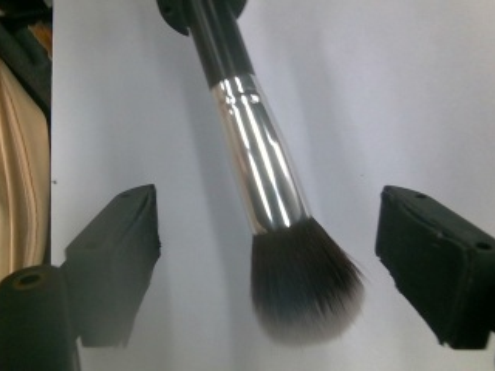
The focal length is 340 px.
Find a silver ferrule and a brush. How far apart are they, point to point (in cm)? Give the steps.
Silver ferrule: pixel (271, 194), depth ≈ 10.4 cm
Brush: pixel (307, 288), depth ≈ 10.3 cm
Offset across the image ≈ 3.1 cm
Depth offset = 10.4 - 10.3 = 0.1 cm
Distance = √(offset across the image² + depth offset²) = √(3.1² + 0.1²) = 3.1 cm
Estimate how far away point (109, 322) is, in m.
0.071
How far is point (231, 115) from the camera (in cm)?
10.7
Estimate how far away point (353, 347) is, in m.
0.165
